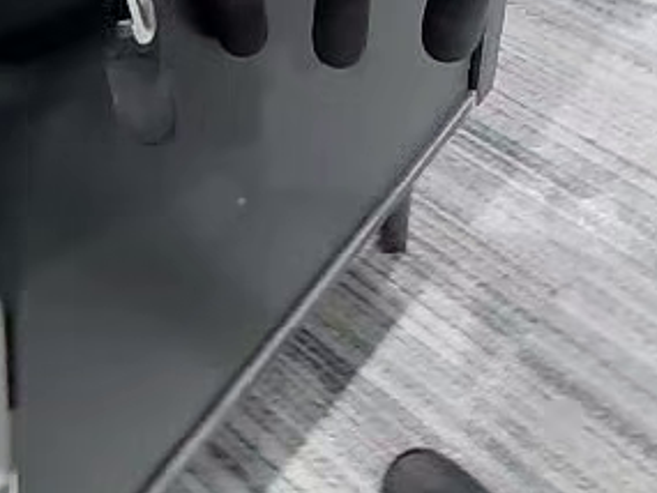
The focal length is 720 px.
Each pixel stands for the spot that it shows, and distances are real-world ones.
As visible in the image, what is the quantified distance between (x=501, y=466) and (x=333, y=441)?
4.77 inches

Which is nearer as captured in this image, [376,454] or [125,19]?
[125,19]

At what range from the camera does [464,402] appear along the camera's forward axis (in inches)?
21.63

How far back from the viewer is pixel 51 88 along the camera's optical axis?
0.069 m

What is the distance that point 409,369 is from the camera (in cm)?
56.2

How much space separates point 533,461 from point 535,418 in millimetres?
30

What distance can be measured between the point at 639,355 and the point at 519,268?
10.4 cm

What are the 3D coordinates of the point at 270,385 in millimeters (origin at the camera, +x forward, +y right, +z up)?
(568, -46, -109)

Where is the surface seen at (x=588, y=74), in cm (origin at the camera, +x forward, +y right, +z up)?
(63.7, 22.5, 14.9)

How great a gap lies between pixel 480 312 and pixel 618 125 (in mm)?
201

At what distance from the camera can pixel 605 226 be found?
0.585 meters

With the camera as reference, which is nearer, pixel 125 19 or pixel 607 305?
pixel 125 19

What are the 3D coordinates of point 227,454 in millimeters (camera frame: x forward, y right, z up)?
(555, -78, -159)

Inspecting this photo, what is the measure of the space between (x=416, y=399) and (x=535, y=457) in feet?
0.299

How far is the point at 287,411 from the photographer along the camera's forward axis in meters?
0.561

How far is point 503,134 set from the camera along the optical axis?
2.047 feet

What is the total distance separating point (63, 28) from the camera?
6.5 centimetres

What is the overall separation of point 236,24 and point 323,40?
2.2cm

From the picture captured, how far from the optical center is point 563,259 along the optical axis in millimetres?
579

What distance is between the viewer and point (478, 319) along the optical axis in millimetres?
569
